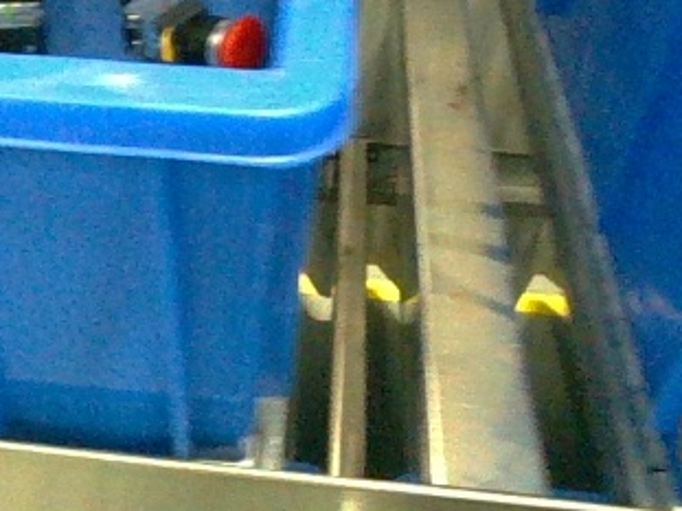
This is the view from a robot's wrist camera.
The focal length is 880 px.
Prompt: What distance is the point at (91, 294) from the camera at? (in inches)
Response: Roughly 9.8 inches.

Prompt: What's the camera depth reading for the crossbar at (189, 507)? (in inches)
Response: It's about 11.1 inches away.

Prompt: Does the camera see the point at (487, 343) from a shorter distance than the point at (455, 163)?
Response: Yes.

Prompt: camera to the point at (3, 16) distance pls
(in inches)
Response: It's 17.5 inches away.

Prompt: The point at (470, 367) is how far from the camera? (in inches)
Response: The depth is 12.6 inches.

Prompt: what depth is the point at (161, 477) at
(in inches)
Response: Estimated at 10.8 inches.

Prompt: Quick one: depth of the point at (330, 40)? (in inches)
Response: Around 8.3 inches.

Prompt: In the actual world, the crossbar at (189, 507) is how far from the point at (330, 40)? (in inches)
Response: Somewhere around 6.3 inches.

